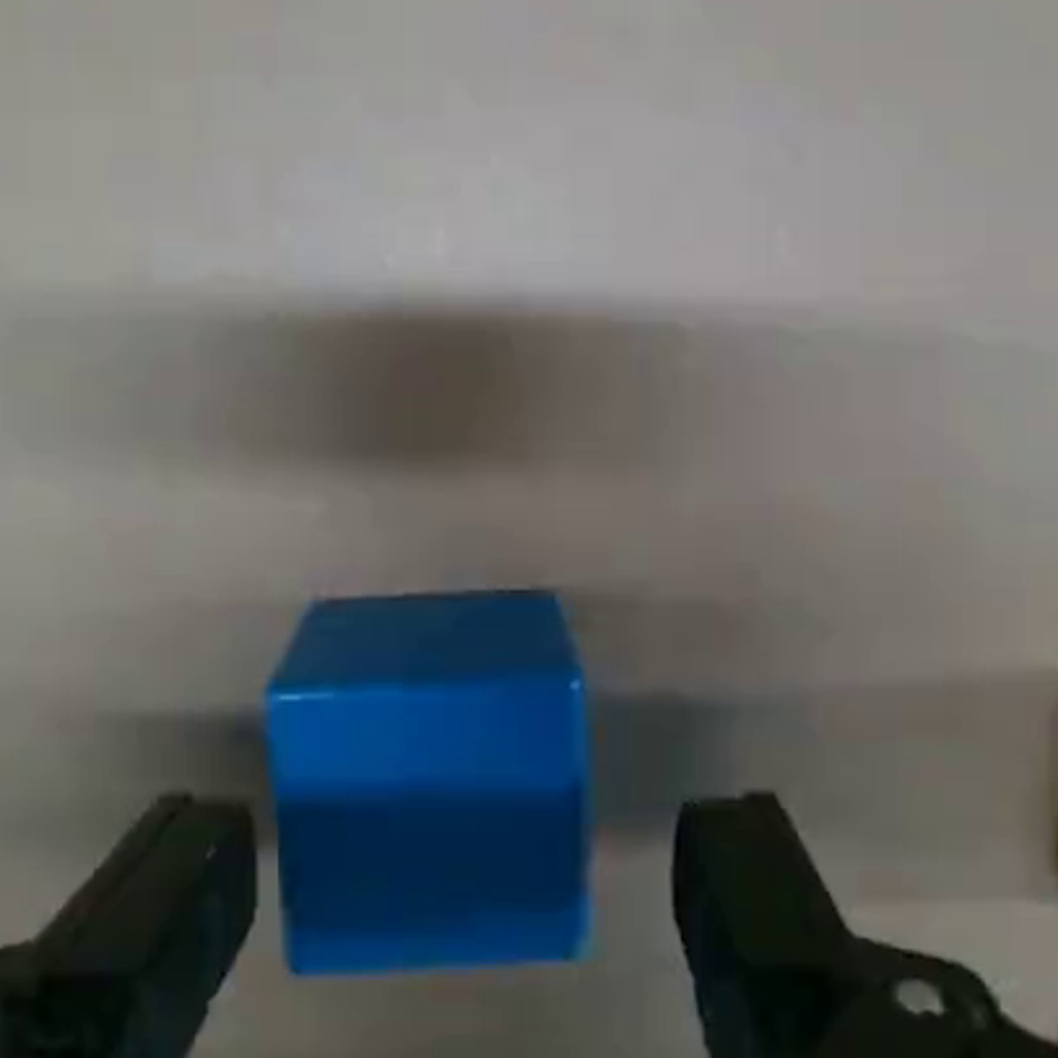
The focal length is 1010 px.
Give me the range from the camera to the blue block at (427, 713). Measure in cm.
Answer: 15.4 centimetres
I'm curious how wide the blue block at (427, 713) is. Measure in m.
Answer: 0.048 metres
